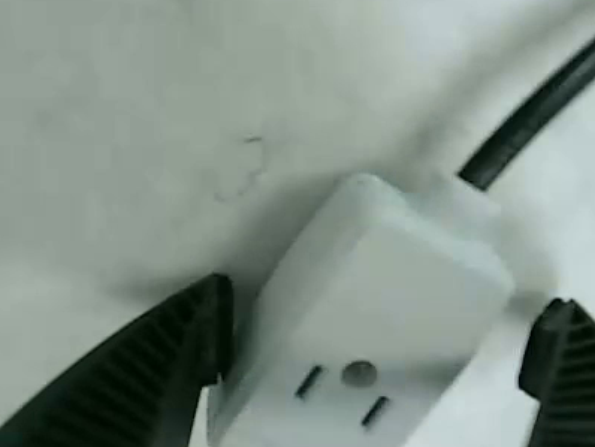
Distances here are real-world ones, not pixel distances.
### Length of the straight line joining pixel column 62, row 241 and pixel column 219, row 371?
approximately 3.4 cm

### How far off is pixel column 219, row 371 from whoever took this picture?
approximately 10.9 cm

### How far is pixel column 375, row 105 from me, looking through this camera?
approximately 10.5 cm

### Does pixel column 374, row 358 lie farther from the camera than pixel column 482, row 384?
no

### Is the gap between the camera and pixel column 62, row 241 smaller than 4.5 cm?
no

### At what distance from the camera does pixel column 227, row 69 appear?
approximately 10.2 cm

